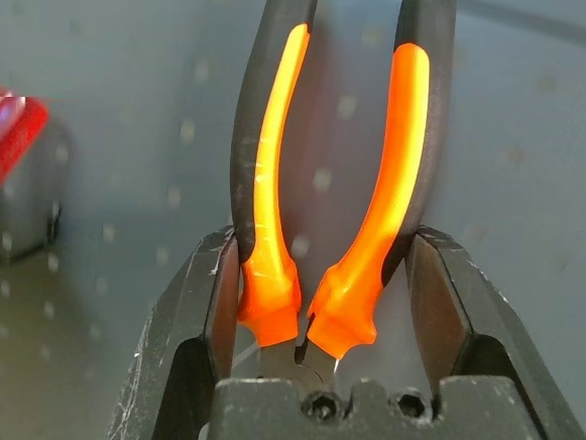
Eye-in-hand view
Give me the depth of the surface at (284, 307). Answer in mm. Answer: 128 millimetres
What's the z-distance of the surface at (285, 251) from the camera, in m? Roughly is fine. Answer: 0.13 metres
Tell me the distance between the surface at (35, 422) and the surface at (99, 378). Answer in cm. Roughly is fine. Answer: 5 centimetres
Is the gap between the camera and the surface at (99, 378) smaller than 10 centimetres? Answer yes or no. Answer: No
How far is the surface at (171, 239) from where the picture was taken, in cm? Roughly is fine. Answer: 15 centimetres
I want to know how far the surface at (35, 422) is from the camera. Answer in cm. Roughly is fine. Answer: 19 centimetres
